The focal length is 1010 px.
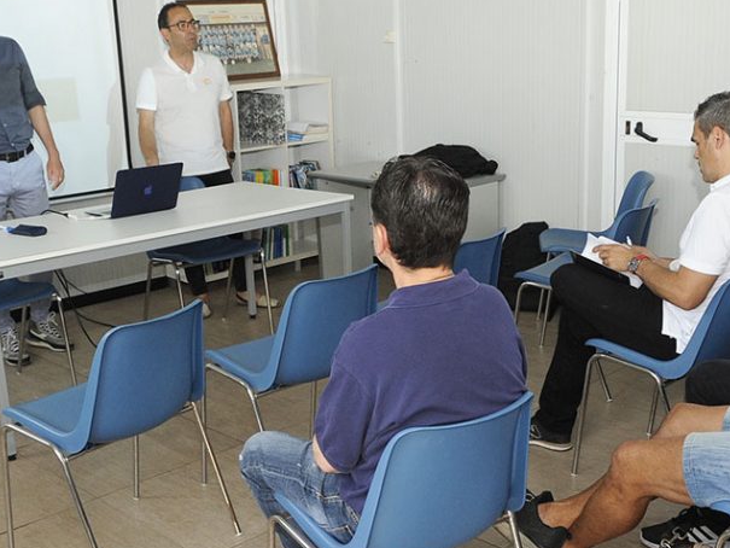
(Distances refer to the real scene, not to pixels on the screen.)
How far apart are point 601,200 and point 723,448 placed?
3.25 metres

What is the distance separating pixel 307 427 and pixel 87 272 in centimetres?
251

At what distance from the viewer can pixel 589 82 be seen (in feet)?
17.8

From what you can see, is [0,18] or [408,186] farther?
[0,18]

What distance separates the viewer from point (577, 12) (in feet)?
17.6

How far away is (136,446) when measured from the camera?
359 cm

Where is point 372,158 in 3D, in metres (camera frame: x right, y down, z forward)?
(0.05, -0.76, 6.69)

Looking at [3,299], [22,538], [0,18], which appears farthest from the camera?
[0,18]

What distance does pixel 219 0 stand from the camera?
6.36 metres

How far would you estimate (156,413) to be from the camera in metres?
3.06

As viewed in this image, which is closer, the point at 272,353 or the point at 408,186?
the point at 408,186

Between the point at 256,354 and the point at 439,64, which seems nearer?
the point at 256,354

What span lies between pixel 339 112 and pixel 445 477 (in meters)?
4.94

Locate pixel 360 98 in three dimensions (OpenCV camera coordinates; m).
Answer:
(-0.03, -1.14, 6.66)

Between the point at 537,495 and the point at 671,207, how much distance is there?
258cm

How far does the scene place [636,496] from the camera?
2.59 m

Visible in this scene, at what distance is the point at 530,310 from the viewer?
560 centimetres

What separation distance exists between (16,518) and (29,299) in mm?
1275

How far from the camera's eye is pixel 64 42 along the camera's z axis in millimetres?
5751

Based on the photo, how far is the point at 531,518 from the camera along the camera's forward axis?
2908 mm

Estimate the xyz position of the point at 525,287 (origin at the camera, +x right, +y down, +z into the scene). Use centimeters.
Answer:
(90, 8, 565)

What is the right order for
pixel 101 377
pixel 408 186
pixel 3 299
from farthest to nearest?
pixel 3 299 → pixel 101 377 → pixel 408 186

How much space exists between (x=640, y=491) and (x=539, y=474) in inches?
40.4
